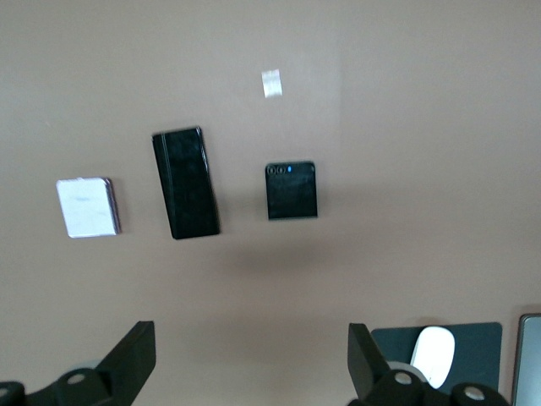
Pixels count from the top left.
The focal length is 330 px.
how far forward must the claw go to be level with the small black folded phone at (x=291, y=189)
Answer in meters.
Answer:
0.311 m
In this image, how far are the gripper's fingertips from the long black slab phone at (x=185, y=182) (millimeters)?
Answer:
345 mm
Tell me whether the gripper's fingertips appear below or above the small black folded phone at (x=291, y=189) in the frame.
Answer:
below
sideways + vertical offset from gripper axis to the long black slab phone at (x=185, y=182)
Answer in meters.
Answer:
0.117 m left, 0.070 m up
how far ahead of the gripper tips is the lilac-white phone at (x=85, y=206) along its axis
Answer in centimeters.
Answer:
32.0 cm
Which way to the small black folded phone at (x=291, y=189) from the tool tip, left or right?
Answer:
right
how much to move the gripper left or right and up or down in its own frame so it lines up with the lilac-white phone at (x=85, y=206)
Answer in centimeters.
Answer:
26.7 cm left, 3.4 cm up
